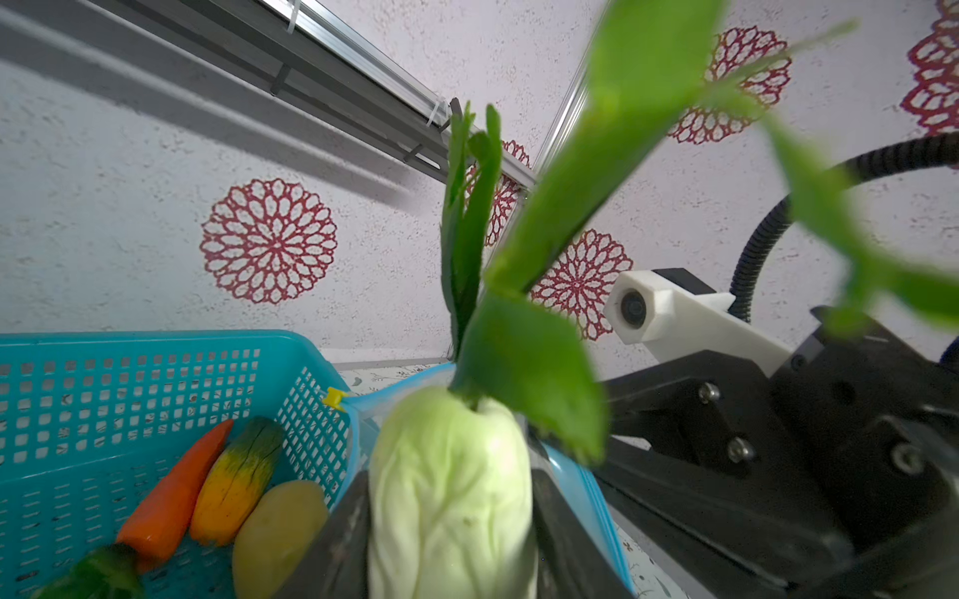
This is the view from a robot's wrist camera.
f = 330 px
Is the gripper on the left-hand side of the yellow-green vegetable at pixel (x=236, y=482)?
no

Is it at most 10 cm in a straight line from the gripper's fingertips to the carrot at pixel (x=174, y=487)?
no

Gripper needs clearance from the yellow potato at pixel (x=277, y=534). Right or left?
right

